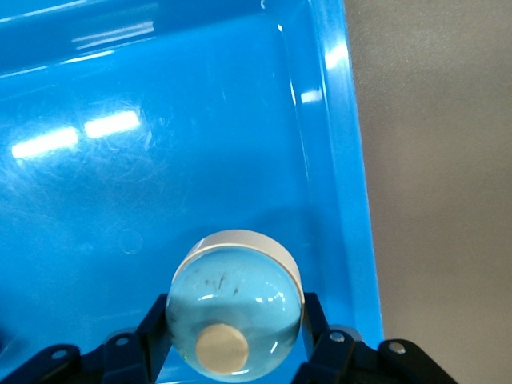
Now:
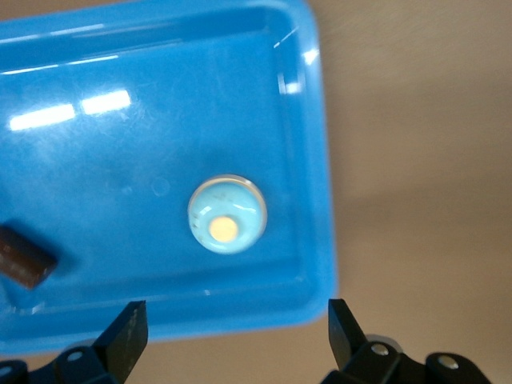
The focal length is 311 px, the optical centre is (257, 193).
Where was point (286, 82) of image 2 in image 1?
[300, 85]
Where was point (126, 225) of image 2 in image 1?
[89, 294]
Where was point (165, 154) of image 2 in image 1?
[134, 197]
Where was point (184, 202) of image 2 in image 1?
[165, 260]
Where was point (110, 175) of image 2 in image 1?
[62, 229]
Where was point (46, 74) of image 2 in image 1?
out of view
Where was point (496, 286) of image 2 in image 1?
out of view
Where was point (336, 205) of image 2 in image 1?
[380, 255]
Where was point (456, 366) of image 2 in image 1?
on the gripper
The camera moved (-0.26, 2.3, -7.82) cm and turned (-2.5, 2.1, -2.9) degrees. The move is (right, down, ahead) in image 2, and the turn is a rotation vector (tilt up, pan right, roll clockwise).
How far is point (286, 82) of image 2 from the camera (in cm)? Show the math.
Same point in image 1: (300, 85)
Lens distortion: small
With the camera's turn undone = (300, 85) rotated by (2.5, -2.1, 2.9) degrees = (295, 72)
Shift in y = 72 - 82 = -10 px
Pixels from centre = 72 - 193 = -121 px
Depth = (focal length * move down - pixels from centre * move ahead) / shift = (311 * 2.3 - (-121) * (-7.82)) / (-10) = (715.3 - 946.22) / (-10) = -230.92 / (-10) = 23.1 cm
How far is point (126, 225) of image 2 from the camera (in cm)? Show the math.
Same point in image 1: (89, 294)
Lens distortion: small
With the camera's turn undone = (89, 294) rotated by (2.5, -2.1, 2.9) degrees = (72, 272)
Shift in x = 72 - 126 = -54 px
Pixels from centre = 72 - 257 = -185 px
Depth = (focal length * move right - pixels from centre * move ahead) / shift = (311 * (-0.26) - (-185) * (-7.82)) / (-54) = (-80.86 - 1446.7) / (-54) = -1527.56 / (-54) = 28.3 cm
